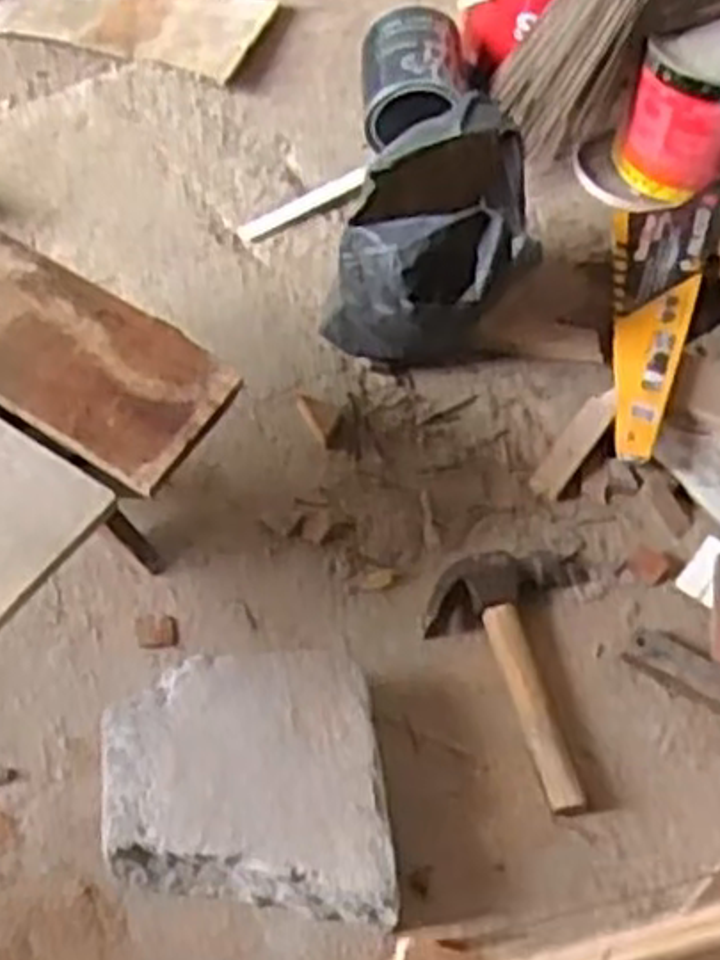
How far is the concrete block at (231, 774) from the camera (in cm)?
87.4
